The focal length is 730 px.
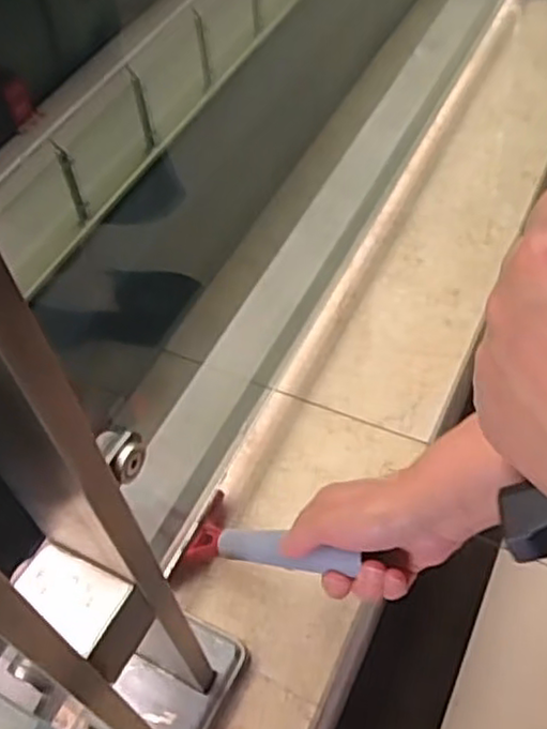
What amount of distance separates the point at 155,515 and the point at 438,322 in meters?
0.322

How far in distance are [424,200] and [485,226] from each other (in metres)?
0.072

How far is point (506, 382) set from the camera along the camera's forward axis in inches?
8.47

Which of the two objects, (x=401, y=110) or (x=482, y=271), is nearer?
(x=482, y=271)

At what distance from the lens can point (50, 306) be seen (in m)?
0.801

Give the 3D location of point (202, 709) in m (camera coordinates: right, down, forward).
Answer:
(-0.048, 0.235, 0.499)

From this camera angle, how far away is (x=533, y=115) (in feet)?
2.840

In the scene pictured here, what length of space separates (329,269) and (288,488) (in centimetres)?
24.9

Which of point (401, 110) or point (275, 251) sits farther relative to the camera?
point (401, 110)

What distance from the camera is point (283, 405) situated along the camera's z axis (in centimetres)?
65.7

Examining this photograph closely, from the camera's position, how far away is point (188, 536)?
557 mm

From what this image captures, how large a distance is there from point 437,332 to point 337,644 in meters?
0.305

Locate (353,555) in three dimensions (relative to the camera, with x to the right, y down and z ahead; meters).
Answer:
(0.048, 0.114, 0.437)

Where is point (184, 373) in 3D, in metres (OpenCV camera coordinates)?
(-0.084, 0.008, 0.686)

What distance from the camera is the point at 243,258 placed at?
0.780 meters

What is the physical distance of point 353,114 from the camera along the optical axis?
94.1 centimetres

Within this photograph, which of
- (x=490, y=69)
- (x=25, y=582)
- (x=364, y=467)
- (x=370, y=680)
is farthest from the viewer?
(x=490, y=69)

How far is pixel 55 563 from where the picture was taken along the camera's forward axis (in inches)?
14.05

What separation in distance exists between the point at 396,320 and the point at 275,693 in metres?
0.354

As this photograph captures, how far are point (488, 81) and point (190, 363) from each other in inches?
21.42

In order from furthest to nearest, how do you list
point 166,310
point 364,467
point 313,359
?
1. point 166,310
2. point 313,359
3. point 364,467

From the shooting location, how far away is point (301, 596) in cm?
55.2

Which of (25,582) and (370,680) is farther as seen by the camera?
(370,680)
